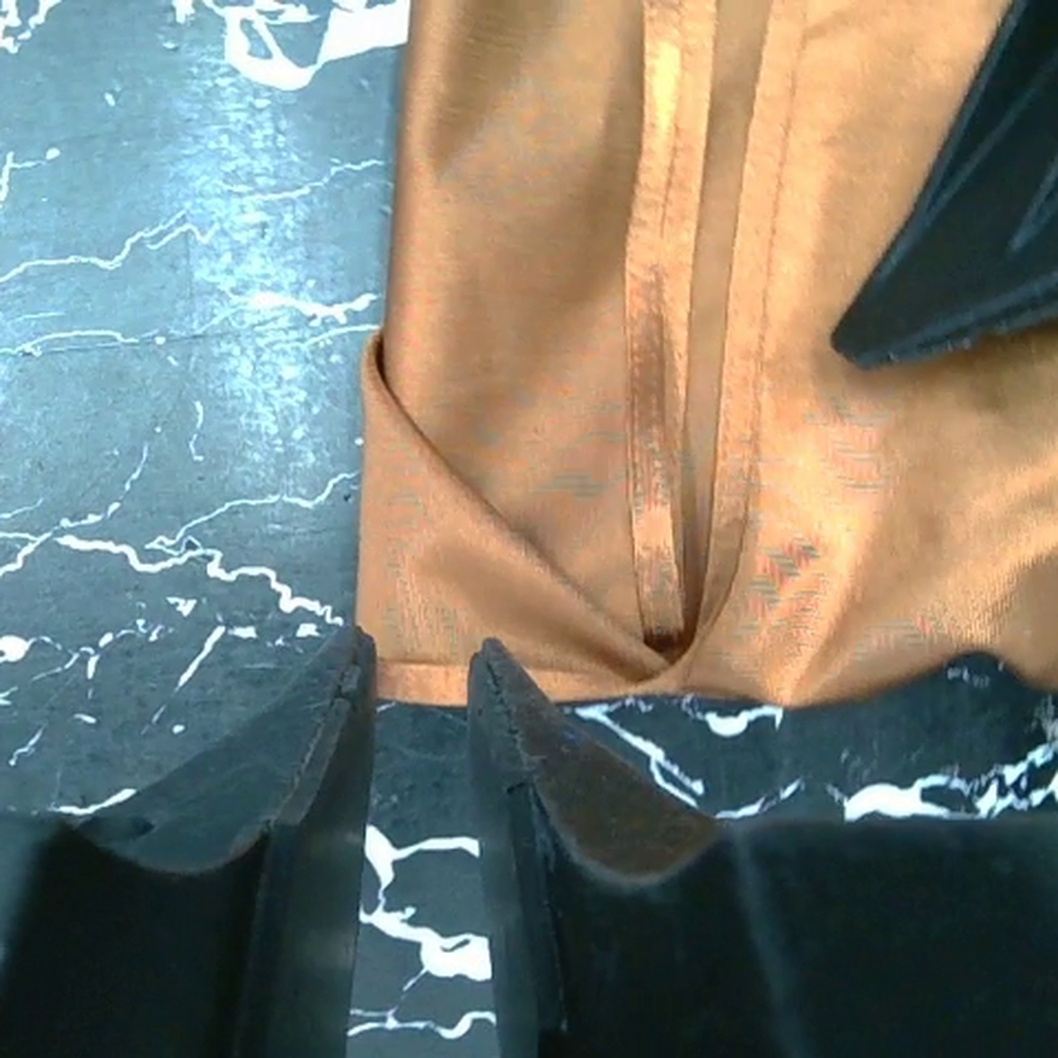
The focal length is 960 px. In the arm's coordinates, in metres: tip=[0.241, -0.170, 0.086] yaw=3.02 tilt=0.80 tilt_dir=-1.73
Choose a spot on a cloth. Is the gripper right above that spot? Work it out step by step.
Cloth: pixel (726, 516)
Where the gripper would land: (411, 610)
Gap right in the picture ≈ 0.069 m
Gap up in the picture ≈ 0.018 m
Picture right, in the arm's axes = (cos(yaw), sin(yaw)) = (cos(3.02), sin(3.02)) = (-0.993, 0.121)
Picture up, in the arm's axes = (-sin(yaw), cos(yaw)) = (-0.121, -0.993)
Move = gap right · picture right + gap up · picture up = 0.069 · (-0.993, 0.121) + 0.018 · (-0.121, -0.993) = (-0.071, -0.010) m
Target = tip + move = (0.241, -0.170) + (-0.071, -0.010) = (0.170, -0.180) m
Length of the move = √((-0.071)² + (-0.010)²) = 0.072 m
Lined up (within 0.02 m)? 0.072 ≥ 0.02, so no
